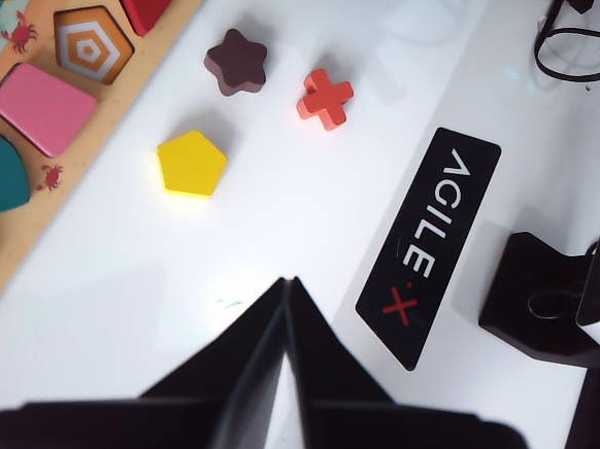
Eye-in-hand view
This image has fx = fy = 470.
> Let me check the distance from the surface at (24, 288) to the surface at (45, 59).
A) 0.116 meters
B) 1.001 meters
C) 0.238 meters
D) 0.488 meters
A
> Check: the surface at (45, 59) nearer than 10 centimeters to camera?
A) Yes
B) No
B
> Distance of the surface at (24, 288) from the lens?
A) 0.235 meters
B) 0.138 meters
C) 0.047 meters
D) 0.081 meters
A
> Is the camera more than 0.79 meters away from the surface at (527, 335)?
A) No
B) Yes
A
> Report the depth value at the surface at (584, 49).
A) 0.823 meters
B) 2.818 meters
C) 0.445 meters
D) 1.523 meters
C
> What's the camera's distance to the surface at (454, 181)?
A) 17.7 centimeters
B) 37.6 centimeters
B
